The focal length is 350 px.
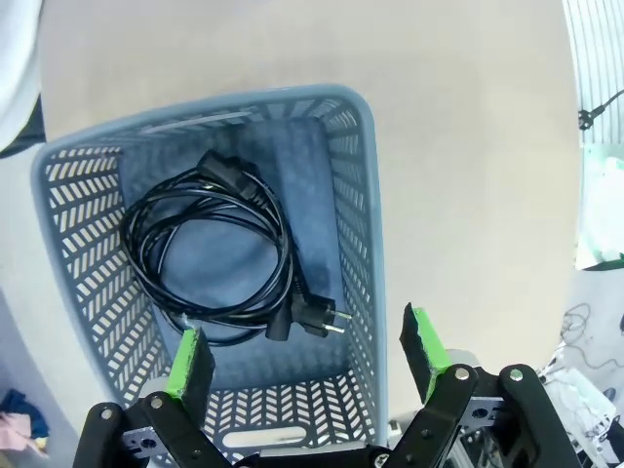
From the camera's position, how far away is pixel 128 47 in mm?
267

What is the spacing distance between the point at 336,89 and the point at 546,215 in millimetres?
322

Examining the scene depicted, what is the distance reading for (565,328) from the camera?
1533mm

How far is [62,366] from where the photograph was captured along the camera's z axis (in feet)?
4.596

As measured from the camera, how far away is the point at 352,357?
0.363 m

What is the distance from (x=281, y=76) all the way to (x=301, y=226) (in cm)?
14.1

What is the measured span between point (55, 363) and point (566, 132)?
6.870 feet

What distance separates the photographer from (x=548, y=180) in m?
0.345

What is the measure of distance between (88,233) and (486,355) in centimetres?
46.7

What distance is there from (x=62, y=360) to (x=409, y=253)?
1811 millimetres

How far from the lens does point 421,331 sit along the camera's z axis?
12.4 cm

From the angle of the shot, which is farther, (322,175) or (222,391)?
(222,391)

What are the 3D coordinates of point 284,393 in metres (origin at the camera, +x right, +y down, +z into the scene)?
(-0.034, 0.172, 0.369)

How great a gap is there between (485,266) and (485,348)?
12.0cm

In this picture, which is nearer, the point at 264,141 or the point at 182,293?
the point at 264,141

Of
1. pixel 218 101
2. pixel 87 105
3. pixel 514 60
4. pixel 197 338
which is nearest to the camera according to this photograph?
pixel 197 338

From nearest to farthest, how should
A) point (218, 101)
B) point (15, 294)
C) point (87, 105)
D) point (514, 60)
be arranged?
point (218, 101) < point (87, 105) < point (514, 60) < point (15, 294)

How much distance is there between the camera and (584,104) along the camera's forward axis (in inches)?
18.02

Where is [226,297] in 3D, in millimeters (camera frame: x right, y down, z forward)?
(-89, 59, 349)

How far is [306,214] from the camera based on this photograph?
0.331 m

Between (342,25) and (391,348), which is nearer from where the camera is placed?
(342,25)

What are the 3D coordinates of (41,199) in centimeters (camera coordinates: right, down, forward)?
(-18.3, -2.7, 18.6)

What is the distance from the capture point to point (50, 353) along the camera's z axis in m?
1.374
